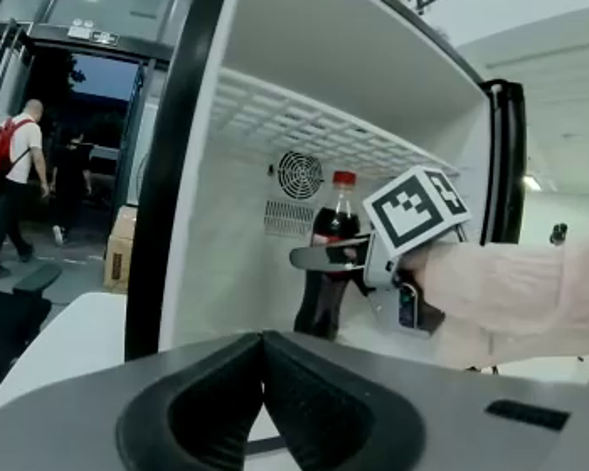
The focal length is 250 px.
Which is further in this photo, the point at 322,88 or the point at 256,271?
the point at 256,271

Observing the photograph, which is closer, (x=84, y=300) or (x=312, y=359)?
(x=312, y=359)

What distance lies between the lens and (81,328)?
31.9 centimetres

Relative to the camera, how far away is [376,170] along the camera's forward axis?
1.389 ft

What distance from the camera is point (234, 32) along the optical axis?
21.7 centimetres

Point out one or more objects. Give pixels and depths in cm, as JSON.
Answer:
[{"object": "fridge", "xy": [233, 128], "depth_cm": 30.6}]

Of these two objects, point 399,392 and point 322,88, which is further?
point 322,88

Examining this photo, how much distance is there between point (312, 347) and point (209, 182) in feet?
0.980

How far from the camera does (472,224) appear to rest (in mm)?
329

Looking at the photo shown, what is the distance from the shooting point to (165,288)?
14.3 cm

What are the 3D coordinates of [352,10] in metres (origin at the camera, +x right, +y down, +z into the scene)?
(0.064, -0.217, 0.195)

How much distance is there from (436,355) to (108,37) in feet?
12.899

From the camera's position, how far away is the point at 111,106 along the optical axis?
2.418m

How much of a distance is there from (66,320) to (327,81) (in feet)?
1.843

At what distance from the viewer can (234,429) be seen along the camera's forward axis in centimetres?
8.5

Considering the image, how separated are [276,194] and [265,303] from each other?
179 mm

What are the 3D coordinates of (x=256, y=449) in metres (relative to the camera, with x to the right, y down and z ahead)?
(-0.029, 0.199, 0.197)

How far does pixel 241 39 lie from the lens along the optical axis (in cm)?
22.9
